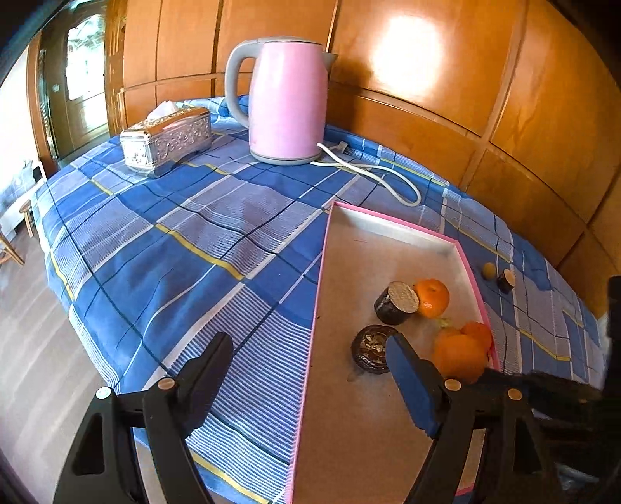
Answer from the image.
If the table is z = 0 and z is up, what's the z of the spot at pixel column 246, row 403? ~0.000 m.
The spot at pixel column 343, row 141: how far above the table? ~0.020 m.
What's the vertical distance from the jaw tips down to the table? ~0.061 m.
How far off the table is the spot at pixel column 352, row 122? ~0.070 m.
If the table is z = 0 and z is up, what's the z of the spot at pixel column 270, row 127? ~0.070 m.
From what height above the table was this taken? ~0.181 m.
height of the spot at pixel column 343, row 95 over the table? ~0.130 m.
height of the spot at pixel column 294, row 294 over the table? ~0.000 m.
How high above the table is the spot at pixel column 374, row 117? ~0.097 m.
